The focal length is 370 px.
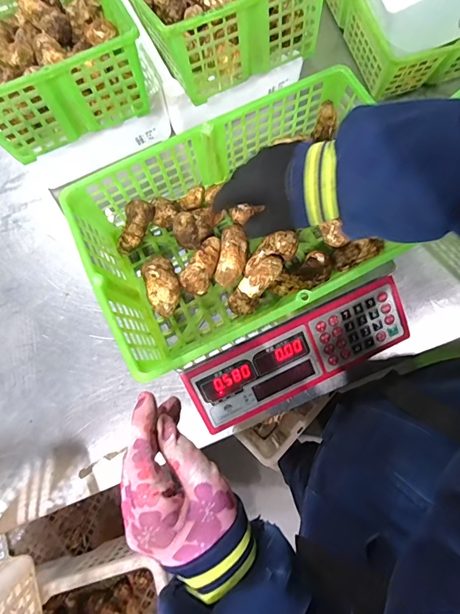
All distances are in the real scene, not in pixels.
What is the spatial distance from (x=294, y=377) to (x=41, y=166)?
1.700 feet

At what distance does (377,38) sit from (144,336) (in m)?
0.539

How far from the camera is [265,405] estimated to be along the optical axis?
499 millimetres

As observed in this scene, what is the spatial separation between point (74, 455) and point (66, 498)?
55mm

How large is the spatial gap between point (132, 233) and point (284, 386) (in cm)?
27.3

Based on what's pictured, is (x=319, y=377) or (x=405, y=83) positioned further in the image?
(x=405, y=83)

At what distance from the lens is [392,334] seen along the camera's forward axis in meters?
0.496

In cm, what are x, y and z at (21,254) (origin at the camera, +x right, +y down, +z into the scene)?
(-32.7, -8.3, 56.8)

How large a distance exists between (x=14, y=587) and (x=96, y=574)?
8.6cm

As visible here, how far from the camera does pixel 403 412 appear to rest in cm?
40.5

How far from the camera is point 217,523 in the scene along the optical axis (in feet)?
0.837

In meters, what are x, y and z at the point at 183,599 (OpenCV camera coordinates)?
(-0.031, 0.196, 0.265)

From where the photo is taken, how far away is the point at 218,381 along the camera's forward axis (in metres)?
0.473

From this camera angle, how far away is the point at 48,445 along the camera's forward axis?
1.740 feet

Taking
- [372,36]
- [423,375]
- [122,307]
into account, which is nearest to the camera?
[122,307]

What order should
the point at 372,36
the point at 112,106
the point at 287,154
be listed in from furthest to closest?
the point at 372,36 > the point at 112,106 > the point at 287,154

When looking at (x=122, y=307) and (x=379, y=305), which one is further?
(x=379, y=305)

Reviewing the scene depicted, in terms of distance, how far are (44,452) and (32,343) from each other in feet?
0.500

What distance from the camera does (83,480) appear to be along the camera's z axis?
1.716 ft

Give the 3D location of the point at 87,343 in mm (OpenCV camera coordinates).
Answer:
(-211, 53, 548)

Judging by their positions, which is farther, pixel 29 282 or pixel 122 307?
pixel 29 282

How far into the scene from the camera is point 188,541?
247 mm

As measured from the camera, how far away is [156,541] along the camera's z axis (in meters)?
0.239
